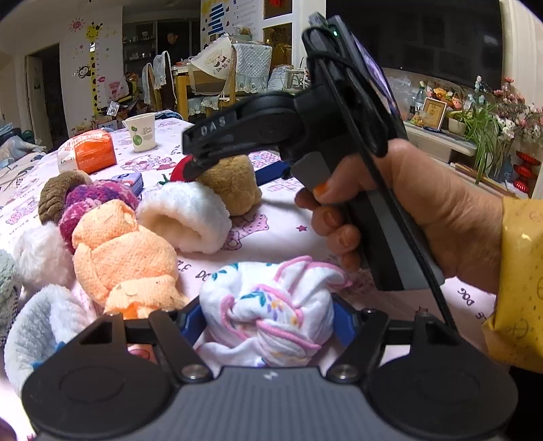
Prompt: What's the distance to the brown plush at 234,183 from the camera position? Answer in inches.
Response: 7.7 in

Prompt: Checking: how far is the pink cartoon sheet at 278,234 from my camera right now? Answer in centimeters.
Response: 20.5 cm

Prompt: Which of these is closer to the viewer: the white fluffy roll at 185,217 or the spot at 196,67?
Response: The white fluffy roll at 185,217

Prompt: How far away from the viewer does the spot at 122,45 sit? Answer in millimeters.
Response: 2237 mm

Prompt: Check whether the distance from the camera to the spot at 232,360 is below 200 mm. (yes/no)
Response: Yes

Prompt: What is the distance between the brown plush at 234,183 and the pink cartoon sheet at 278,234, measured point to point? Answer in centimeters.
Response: 5.4 cm

